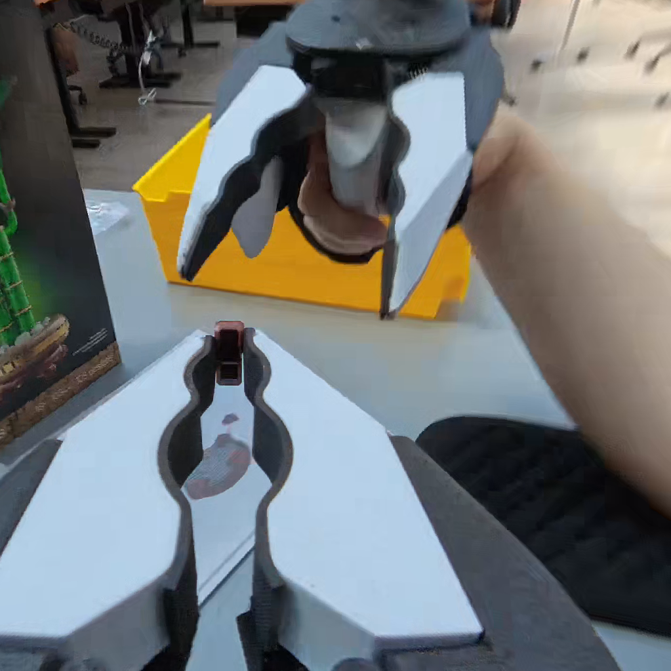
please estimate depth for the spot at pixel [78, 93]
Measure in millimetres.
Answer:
3676 millimetres
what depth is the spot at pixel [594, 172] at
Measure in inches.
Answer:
107.3 inches
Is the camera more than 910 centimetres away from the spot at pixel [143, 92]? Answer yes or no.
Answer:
no
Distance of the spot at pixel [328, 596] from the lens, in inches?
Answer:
2.6 inches
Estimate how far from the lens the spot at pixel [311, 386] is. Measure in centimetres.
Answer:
11.0 centimetres
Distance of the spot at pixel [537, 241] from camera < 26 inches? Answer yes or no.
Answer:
yes
